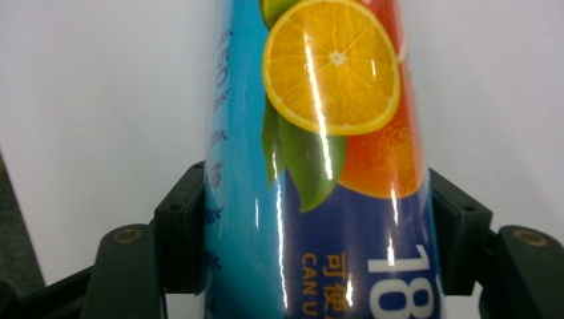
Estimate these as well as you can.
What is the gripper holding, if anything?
A shiny blue cylindrical package
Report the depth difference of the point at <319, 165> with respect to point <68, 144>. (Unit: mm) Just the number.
-64
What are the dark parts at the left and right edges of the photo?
They are the black jaws of the gripper.
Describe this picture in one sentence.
A black gripper is closed around a shiny blue cylindrical package printed with citrus fruit and green leaves, above a plain white surface.
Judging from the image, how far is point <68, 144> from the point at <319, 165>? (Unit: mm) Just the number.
122
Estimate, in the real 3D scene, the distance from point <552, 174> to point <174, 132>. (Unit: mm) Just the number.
178
